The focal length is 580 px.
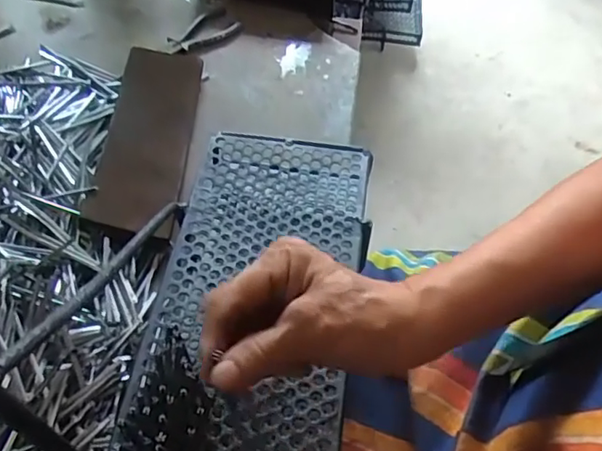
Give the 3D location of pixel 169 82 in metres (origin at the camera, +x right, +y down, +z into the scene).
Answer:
(-0.150, -0.163, 0.656)

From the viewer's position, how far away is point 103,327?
473mm

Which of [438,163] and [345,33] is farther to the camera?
[438,163]

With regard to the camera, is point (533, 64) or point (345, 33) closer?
point (345, 33)

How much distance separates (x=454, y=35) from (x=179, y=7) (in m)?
1.033

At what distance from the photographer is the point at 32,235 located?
519 millimetres

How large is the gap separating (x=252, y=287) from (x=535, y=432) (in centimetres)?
18.9

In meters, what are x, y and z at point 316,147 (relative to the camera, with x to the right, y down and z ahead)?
(0.014, -0.071, 0.521)

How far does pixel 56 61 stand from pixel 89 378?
41.9cm

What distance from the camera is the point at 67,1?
757 millimetres

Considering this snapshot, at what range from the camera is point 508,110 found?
143.8 cm

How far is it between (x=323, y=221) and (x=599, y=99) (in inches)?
51.51

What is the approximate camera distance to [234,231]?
0.470m

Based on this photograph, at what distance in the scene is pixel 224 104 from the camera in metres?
0.680

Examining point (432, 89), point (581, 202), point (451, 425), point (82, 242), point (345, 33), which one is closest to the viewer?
point (581, 202)

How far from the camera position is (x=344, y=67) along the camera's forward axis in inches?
27.75

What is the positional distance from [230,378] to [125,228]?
11.22 inches

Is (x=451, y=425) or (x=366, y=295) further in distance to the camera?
(x=451, y=425)

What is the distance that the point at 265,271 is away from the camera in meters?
0.305

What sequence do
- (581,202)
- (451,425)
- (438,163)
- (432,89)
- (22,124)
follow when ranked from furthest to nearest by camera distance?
(432,89) > (438,163) > (22,124) > (451,425) > (581,202)

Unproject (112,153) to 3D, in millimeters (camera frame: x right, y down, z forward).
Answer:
(-189, -72, 577)

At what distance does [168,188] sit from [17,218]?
0.453 feet

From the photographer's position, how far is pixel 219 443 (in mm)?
371
